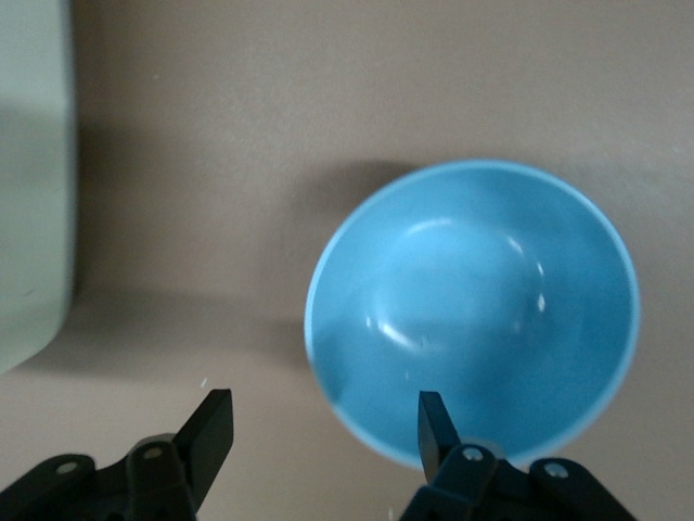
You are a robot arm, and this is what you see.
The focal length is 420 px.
(1) I want to know how far the spot at pixel 660,419 is from the camera. Use a full sentence.
Solution: From the lens, the spot at pixel 660,419 is about 0.242 metres away.
(2) What distance separates the spot at pixel 34,182 from the spot at pixel 374,366? Use a full sentence.
Solution: The distance separating the spot at pixel 34,182 and the spot at pixel 374,366 is roughly 0.171 metres.
(3) How far is the spot at pixel 34,182 from where the picture was taken? Use a full sentence.
Solution: Measured from the camera, the spot at pixel 34,182 is 0.170 metres away.
(4) The spot at pixel 233,453 or the spot at pixel 374,366: which one is nearer the camera? Use a full sentence.
Solution: The nearer to the camera, of the spot at pixel 233,453 and the spot at pixel 374,366, is the spot at pixel 374,366.
(5) Estimate how far from the lens the spot at pixel 438,92 is. Use a full sentence.
Solution: The distance from the camera to the spot at pixel 438,92 is 0.205 metres.
(6) What distance separates the spot at pixel 675,457 from the camera? Use a full sentence.
Solution: From the viewpoint of this photo, the spot at pixel 675,457 is 0.248 metres away.
(7) In this image, is the spot at pixel 401,319 over 0.13 metres away from the camera? Yes or no?
Solution: yes
